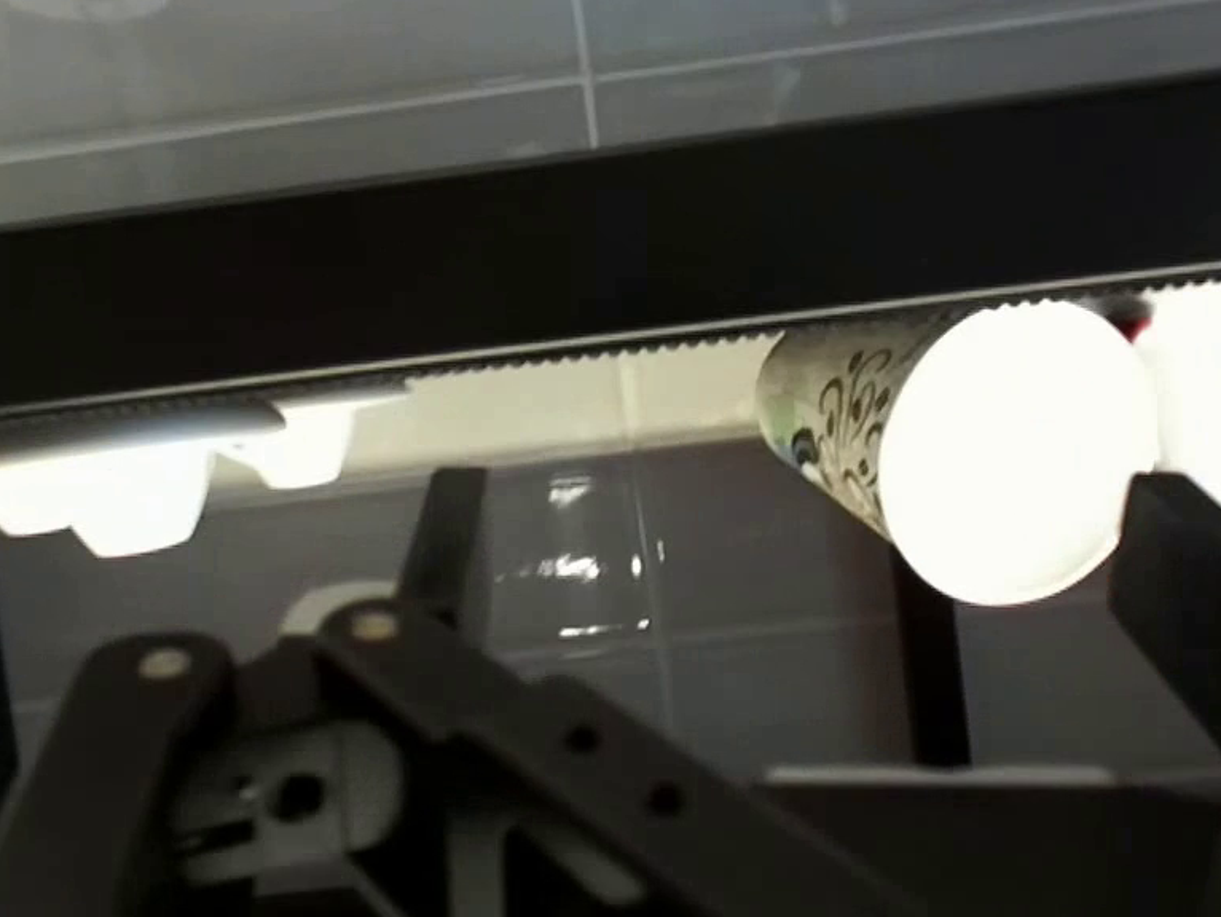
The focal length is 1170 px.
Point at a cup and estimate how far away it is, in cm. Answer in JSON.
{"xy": [963, 418], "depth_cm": 32.8}
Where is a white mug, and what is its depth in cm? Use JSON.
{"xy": [1218, 335], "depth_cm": 44.1}
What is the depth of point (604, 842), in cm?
8.0
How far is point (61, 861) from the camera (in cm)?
8.4
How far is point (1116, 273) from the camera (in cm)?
29.2
